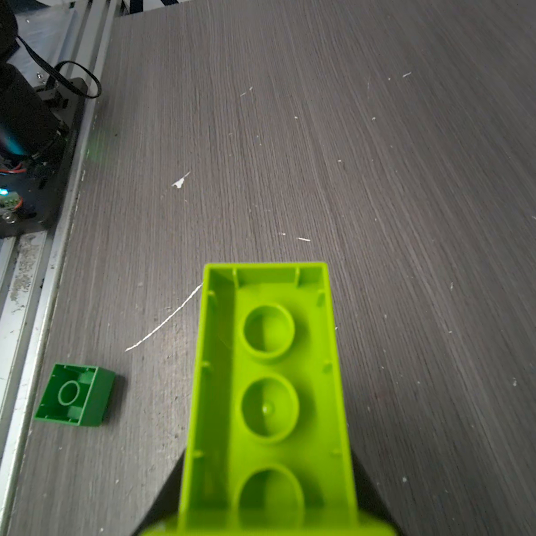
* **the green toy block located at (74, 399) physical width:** 4 cm.
